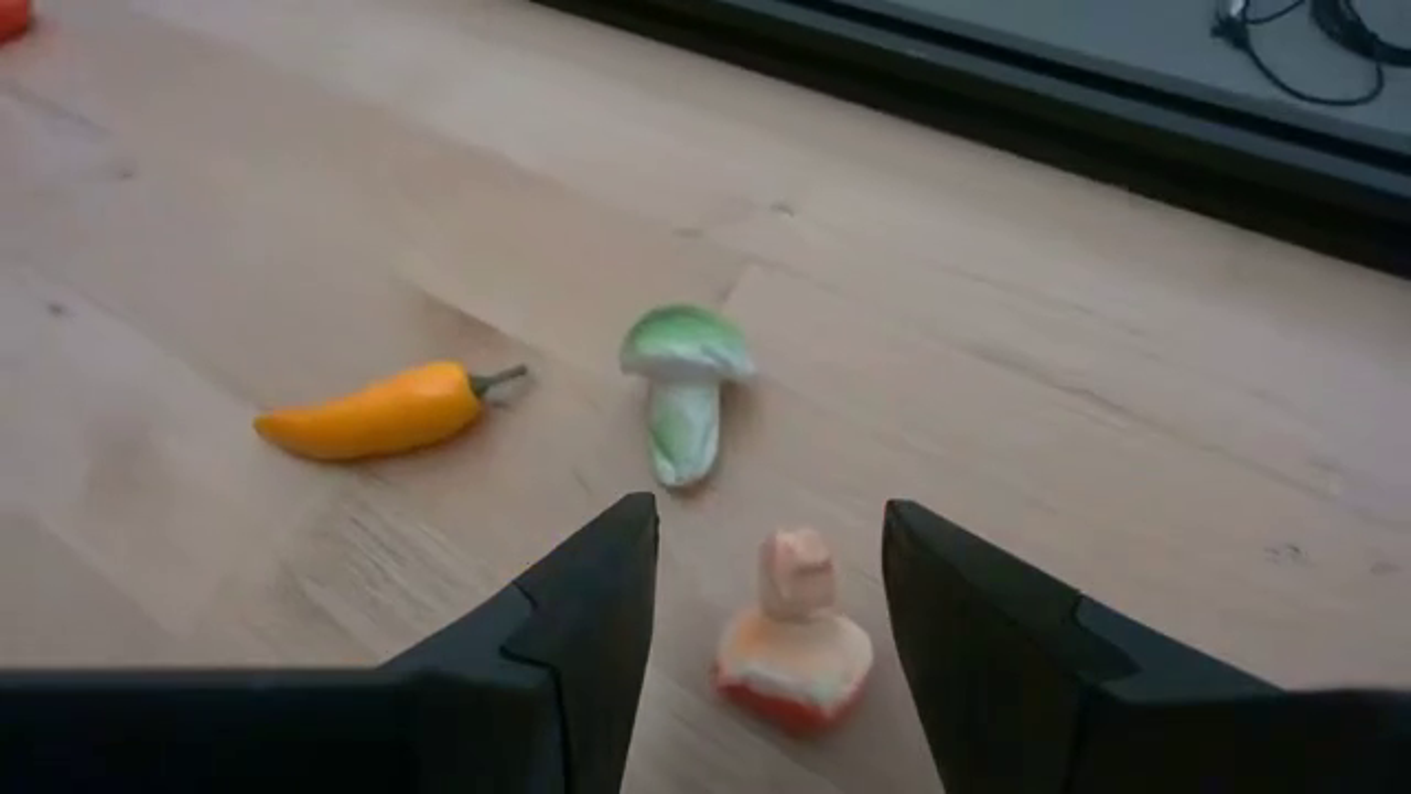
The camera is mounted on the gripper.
| breadth of the orange pepper | 18mm |
| the orange pepper maximum length | 57mm |
